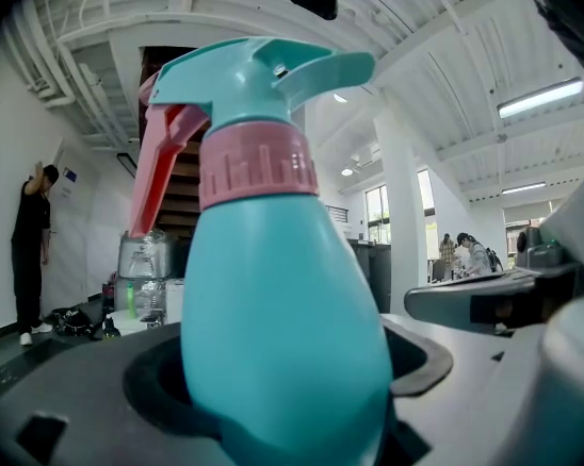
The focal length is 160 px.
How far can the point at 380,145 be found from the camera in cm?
126.6

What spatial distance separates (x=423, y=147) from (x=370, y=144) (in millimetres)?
3980

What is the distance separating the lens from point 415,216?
0.984 meters

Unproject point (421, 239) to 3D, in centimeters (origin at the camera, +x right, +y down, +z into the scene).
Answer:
(95.1, 4.3, 97.9)

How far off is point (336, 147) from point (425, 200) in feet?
12.271

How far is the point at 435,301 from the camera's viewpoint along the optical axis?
95 mm

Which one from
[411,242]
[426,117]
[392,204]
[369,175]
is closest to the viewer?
[411,242]

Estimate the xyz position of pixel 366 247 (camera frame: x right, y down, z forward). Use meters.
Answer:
(0.576, 0.110, 1.172)

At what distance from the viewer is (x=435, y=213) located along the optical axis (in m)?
4.221

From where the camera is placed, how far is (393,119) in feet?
3.660

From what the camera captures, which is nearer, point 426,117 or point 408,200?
point 408,200

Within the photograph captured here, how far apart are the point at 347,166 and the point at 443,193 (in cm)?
369.1

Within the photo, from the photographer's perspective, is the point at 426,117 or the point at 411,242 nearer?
the point at 411,242

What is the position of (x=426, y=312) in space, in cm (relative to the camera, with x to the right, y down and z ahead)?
(11.3, 6.7, 10.1)

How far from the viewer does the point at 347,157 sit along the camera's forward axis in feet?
19.122

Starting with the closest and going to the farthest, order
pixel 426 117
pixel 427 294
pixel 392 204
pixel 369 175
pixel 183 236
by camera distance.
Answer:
pixel 427 294, pixel 392 204, pixel 426 117, pixel 183 236, pixel 369 175

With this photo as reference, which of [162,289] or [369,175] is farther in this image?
[369,175]

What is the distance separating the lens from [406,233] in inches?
40.89

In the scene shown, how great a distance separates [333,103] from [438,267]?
15.281 ft

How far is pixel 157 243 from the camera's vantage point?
1.110 meters

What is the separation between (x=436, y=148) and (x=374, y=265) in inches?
87.60

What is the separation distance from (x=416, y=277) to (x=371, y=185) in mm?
6315

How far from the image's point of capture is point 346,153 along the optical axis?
559.5 cm
